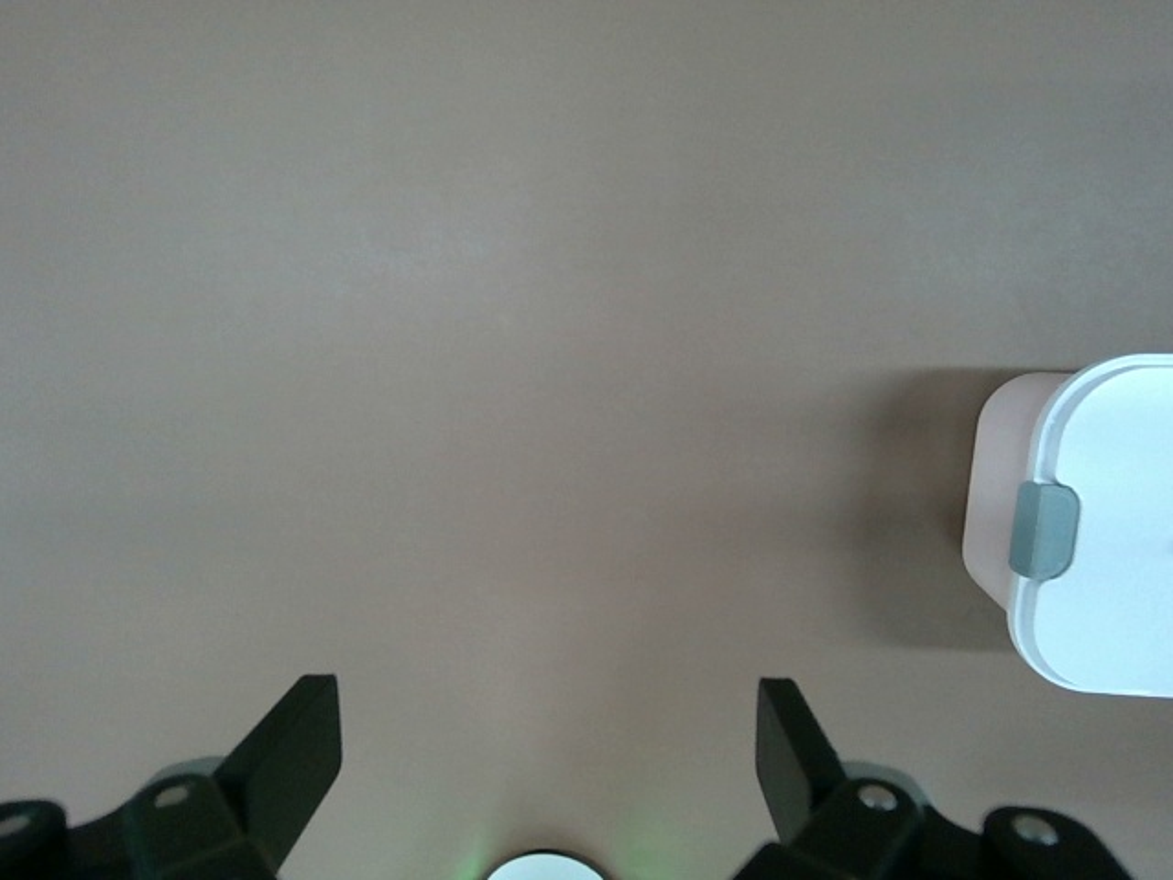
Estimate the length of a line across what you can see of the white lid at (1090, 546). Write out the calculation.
True size: about 22.2 cm
Opposite edges: (1090, 369), (1090, 690)
Size in the image = 690 - 369 = 321 px
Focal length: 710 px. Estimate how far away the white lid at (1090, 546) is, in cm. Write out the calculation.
Distance from the camera = focal length * true size / size in the image = 710 * 22.2 / 321 = 49.1 cm
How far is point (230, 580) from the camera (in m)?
0.666
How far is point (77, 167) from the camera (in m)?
0.602
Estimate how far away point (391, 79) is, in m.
0.579
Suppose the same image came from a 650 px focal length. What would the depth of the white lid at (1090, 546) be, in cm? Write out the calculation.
Distance from the camera = focal length * true size / size in the image = 650 * 22.2 / 321 = 45.0 cm
